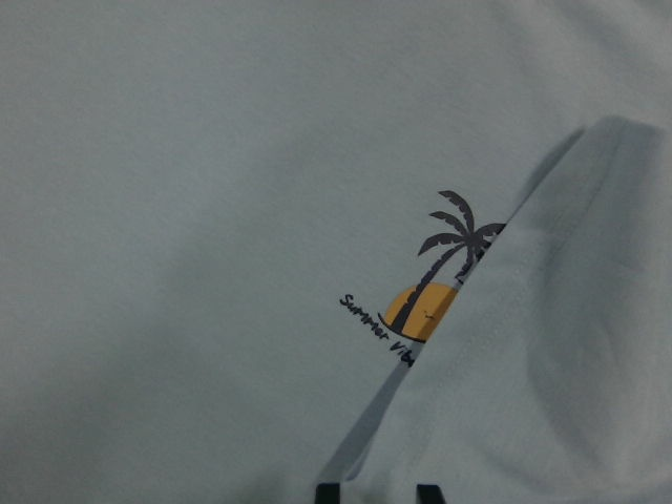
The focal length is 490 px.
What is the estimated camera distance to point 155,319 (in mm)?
182

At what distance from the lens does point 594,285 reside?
0.594 ft

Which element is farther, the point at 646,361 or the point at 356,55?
the point at 356,55

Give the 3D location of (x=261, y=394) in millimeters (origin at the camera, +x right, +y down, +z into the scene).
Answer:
(-28, 54, 182)

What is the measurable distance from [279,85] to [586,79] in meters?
0.13

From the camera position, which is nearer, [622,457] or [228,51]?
[622,457]

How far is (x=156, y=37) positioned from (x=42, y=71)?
0.05 m

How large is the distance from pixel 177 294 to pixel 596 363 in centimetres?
15.7

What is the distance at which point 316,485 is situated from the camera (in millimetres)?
180

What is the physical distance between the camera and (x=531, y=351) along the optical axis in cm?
18.6

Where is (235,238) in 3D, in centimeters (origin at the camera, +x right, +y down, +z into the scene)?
(-3.9, -0.4, 18.7)

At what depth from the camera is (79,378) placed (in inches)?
7.02

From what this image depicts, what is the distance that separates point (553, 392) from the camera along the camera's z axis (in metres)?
0.18

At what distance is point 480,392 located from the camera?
0.18m

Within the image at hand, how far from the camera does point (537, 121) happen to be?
0.20m

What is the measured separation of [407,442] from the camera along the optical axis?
17.8 cm

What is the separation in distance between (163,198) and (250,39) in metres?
0.07

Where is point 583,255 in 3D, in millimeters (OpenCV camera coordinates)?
(94, 2, 186)

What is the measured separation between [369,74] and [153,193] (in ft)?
0.32

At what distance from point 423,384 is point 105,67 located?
6.82 inches
